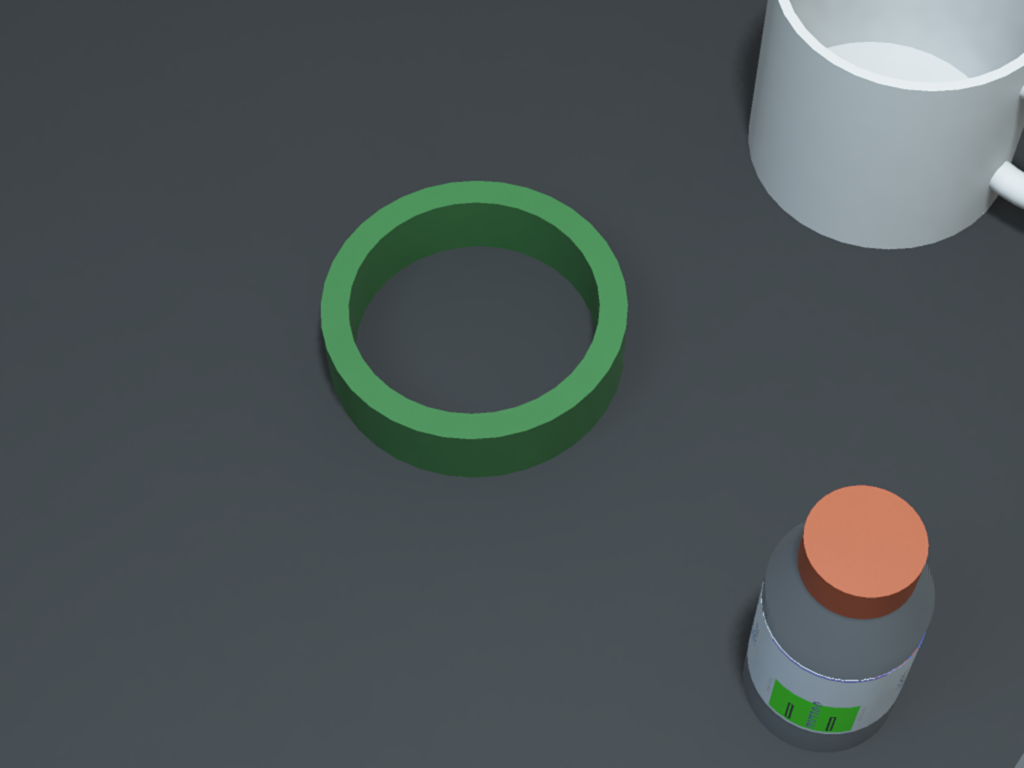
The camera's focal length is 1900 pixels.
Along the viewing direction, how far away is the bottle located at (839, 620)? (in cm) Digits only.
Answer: 46.5
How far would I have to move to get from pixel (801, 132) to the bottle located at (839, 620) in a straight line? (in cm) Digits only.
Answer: 18.0
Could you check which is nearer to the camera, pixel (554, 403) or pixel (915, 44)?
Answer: pixel (554, 403)
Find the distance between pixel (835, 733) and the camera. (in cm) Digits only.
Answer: 51.3
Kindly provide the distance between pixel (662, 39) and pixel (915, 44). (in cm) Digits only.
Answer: 8.6
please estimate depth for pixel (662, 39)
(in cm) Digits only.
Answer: 65.7
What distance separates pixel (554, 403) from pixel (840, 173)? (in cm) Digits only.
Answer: 11.7
